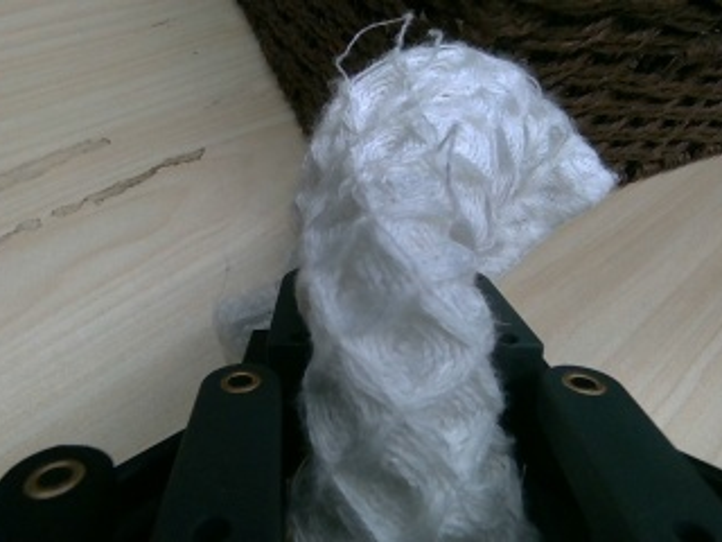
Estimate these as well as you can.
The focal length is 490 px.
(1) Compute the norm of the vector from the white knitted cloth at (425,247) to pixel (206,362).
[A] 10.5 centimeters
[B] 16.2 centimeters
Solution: A
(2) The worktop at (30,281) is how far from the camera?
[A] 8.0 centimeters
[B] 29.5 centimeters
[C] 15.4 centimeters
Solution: C
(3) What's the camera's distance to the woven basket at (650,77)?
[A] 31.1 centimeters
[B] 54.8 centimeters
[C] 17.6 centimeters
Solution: C
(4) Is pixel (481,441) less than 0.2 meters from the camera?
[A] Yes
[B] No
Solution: A
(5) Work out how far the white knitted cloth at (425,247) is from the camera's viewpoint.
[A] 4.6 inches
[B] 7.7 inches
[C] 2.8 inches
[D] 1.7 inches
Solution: C
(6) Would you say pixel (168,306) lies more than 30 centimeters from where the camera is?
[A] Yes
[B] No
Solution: B
